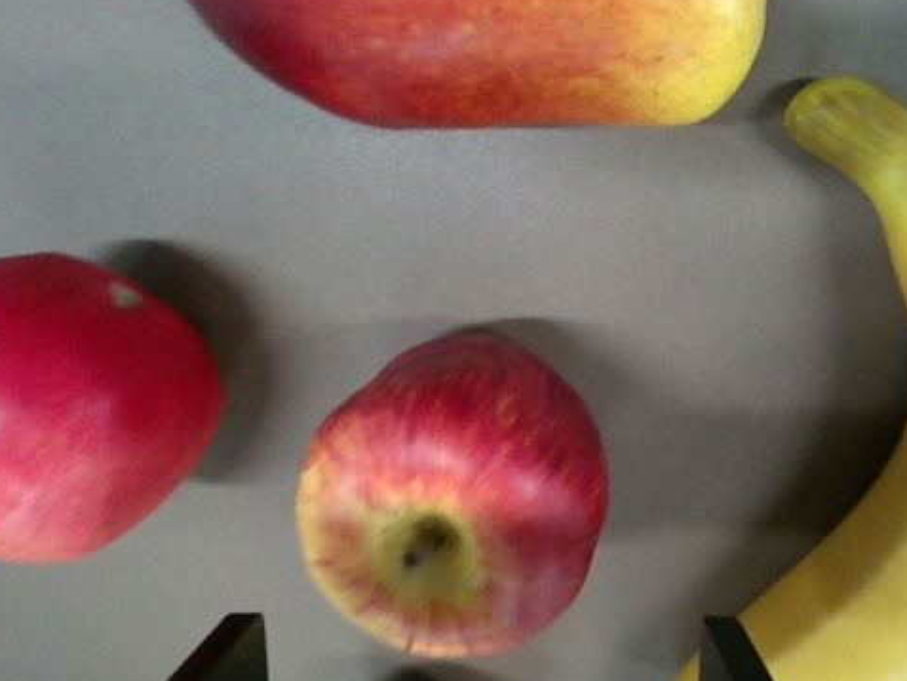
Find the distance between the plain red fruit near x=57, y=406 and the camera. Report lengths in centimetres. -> 16.3 cm.
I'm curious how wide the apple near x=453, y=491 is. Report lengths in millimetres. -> 73 mm.
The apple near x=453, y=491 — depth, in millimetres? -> 150 mm.
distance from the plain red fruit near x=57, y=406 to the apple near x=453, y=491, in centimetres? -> 9.2 cm.
